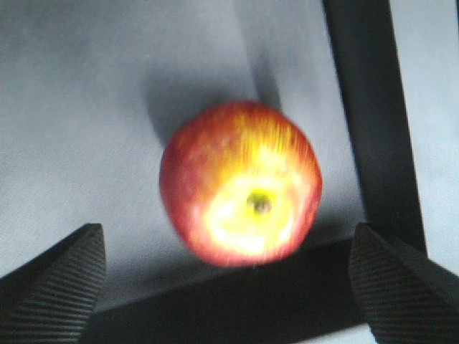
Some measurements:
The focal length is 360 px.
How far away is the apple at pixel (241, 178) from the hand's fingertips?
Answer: 1.2 inches
